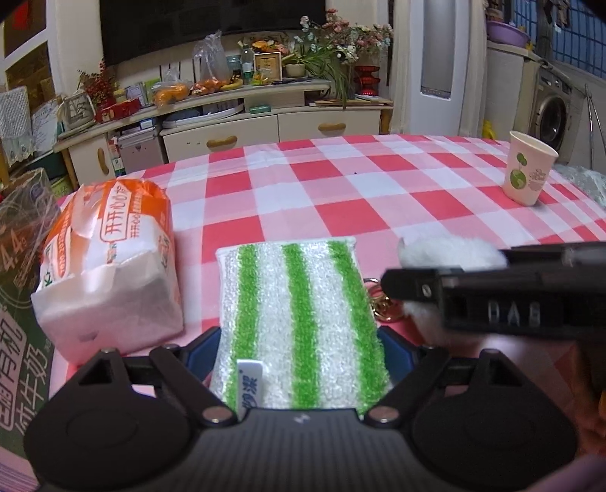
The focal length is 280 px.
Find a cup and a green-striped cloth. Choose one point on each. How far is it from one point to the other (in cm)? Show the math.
Cup: pixel (531, 159), depth: about 22.3 cm
Green-striped cloth: pixel (295, 310), depth: about 14.1 cm
Difference in the image plane: about 29.8 cm
Depth difference = 22.3 - 14.1 = 8.2 cm
Total distance = sqrt(difference in the image plane^2 + depth difference^2) = sqrt(29.8^2 + 8.2^2) = 30.9 cm
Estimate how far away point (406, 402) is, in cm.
6.3
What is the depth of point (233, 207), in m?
0.262
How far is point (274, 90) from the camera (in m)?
1.075
